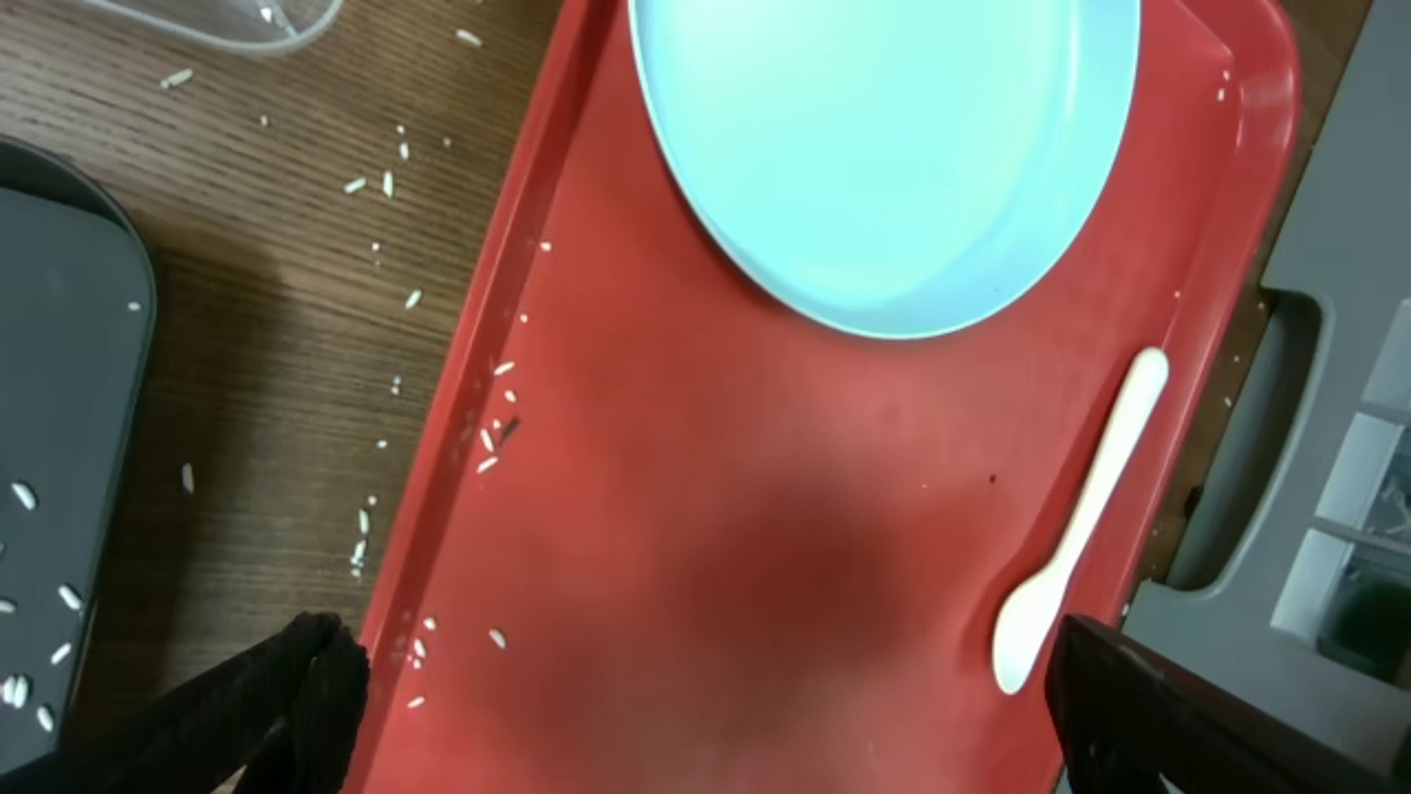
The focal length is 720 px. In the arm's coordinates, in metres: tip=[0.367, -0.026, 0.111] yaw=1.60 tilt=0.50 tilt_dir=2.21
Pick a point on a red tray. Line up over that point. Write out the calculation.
Red tray: at (728, 508)
Spot straight below the gripper: (530, 450)
Error right in the image ≈ 0.063 m
Error up in the image ≈ -0.027 m
Image right, in the arm's axes = (cos(yaw), sin(yaw)) = (cos(1.60), sin(1.60)) = (-0.029, 1.000)
Image up, in the arm's axes = (-sin(yaw), cos(yaw)) = (-1.000, -0.029)
Move = error right × image right + error up × image up = 0.063 × (-0.029, 1.000) + (-0.027) × (-1.000, -0.029) = (0.025, 0.064) m
Goal = tip + move = (0.367, -0.026) + (0.025, 0.064) = (0.392, 0.038) m
Length of the move = √(0.025² + 0.064²) = 0.069 m
Lined up before the move (within 0.02 m)? 0.069 ≥ 0.02, so no
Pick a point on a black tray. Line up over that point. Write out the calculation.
Black tray: at (65, 442)
Spot straight below the gripper: (530, 450)
Error right in the image ≈ -0.103 m
Error up in the image ≈ 0.012 m
Image right, in the arm's axes = (cos(yaw), sin(yaw)) = (cos(1.60), sin(1.60)) = (-0.029, 1.000)
Image up, in the arm's axes = (-sin(yaw), cos(yaw)) = (-1.000, -0.029)
Move = error right × image right + error up × image up = -0.103 × (-0.029, 1.000) + 0.012 × (-1.000, -0.029) = (-0.009, -0.103) m
Goal = tip + move = (0.367, -0.026) + (-0.009, -0.103) = (0.358, -0.129) m
Length of the move = √((-0.009)² + (-0.103)²) = 0.103 m
Lined up before the move (within 0.02 m)? 0.103 ≥ 0.02, so no
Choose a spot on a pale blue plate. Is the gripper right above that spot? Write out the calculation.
Pale blue plate: at (885, 153)
Spot straight below the gripper: (530, 450)
Error right in the image ≈ 0.116 m
Error up in the image ≈ 0.088 m
Image right, in the arm's axes = (cos(yaw), sin(yaw)) = (cos(1.60), sin(1.60)) = (-0.029, 1.000)
Image up, in the arm's axes = (-sin(yaw), cos(yaw)) = (-1.000, -0.029)
Move = error right × image right + error up × image up = 0.116 × (-0.029, 1.000) + 0.088 × (-1.000, -0.029) = (-0.091, 0.113) m
Goal = tip + move = (0.367, -0.026) + (-0.091, 0.113) = (0.276, 0.087) m
Length of the move = √((-0.091)² + 0.113²) = 0.145 m
Lined up (within 0.02 m)? 0.145 ≥ 0.02, so no
